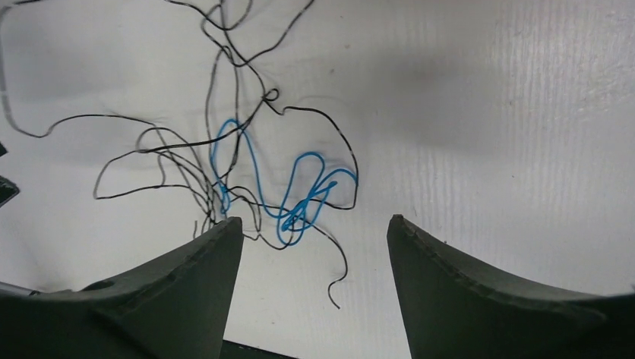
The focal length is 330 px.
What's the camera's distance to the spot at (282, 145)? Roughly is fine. About 23 centimeters from the camera.
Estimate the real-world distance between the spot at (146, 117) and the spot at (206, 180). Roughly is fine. Best guess: 7 centimeters.
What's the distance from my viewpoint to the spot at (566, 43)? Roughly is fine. 15 centimeters.
